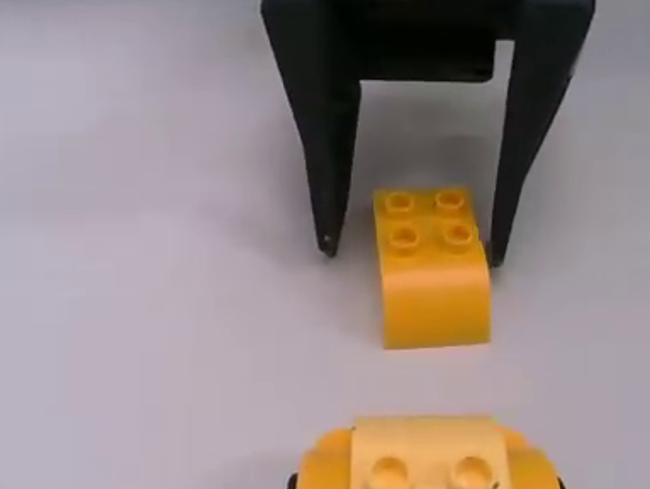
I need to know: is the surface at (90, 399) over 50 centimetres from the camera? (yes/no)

no

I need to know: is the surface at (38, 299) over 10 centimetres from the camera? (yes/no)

yes

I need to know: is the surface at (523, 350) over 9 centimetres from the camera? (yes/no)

yes

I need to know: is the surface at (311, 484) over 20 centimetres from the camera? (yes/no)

no

